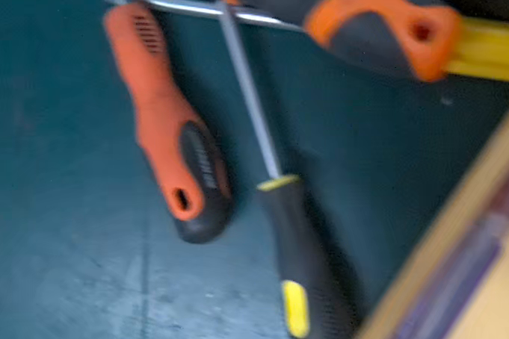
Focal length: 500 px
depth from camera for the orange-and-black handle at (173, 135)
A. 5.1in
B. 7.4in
B. 7.4in
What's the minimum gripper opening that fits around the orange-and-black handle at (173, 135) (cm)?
2.3cm
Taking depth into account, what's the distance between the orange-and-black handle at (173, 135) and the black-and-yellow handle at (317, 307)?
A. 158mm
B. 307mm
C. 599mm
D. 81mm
D. 81mm
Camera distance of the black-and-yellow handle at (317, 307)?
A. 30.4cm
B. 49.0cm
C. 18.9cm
C. 18.9cm
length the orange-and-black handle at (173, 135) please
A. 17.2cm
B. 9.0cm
B. 9.0cm
